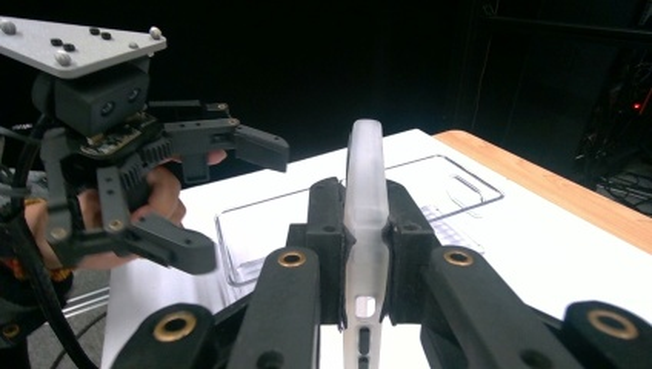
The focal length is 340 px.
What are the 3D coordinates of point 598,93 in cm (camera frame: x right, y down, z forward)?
(99.8, -33.3, 120.9)

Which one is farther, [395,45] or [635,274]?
[395,45]

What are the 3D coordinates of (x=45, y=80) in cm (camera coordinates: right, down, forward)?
(-14.3, -5.3, 17.0)

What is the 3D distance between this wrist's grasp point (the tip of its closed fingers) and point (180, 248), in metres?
0.087

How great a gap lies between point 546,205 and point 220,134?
39.5 cm

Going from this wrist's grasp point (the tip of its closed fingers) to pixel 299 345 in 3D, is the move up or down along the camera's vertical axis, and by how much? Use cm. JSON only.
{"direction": "down", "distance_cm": 1.7}

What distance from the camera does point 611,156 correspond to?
155.4cm

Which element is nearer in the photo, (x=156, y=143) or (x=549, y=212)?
(x=156, y=143)

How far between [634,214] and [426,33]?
884 millimetres

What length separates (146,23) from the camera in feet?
2.328

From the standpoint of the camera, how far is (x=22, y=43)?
0.160m

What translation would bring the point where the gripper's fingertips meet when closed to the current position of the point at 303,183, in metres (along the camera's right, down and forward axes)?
(-0.040, -0.007, 0.376)

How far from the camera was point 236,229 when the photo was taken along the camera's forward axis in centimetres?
35.9

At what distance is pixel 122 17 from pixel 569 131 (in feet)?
5.062

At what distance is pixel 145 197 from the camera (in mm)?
229

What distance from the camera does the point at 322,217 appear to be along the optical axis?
3.31 inches

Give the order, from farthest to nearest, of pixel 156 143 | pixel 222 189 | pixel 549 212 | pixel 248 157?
pixel 222 189
pixel 549 212
pixel 248 157
pixel 156 143

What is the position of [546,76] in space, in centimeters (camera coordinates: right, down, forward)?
(84.9, -41.6, 127.2)

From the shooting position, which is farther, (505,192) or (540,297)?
(505,192)

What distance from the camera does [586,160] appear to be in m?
1.454

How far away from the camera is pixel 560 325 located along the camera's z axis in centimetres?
5.8

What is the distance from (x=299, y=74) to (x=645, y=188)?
1.656 m

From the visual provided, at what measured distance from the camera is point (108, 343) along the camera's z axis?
289mm

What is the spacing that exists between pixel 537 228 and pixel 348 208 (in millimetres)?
375

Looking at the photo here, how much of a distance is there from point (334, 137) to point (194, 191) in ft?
2.167

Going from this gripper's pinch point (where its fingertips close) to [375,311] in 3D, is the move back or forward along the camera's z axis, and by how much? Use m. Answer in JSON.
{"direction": "back", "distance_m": 0.024}

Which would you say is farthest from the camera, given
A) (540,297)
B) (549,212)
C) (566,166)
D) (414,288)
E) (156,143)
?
(566,166)
